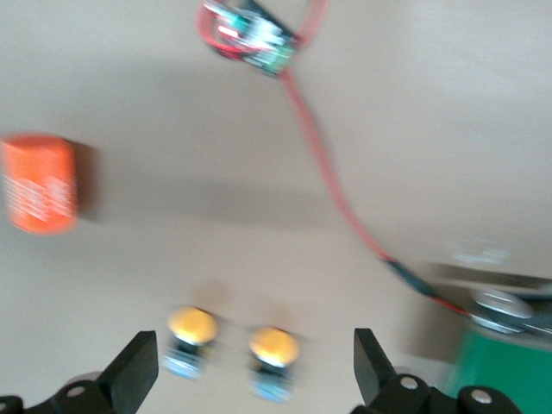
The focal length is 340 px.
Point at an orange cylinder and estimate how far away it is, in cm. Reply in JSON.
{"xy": [39, 159], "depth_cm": 28.0}
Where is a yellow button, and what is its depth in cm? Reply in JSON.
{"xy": [274, 347], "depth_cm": 34.4}
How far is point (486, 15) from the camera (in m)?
0.22
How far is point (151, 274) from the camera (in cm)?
36.0
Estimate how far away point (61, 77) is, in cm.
28.5
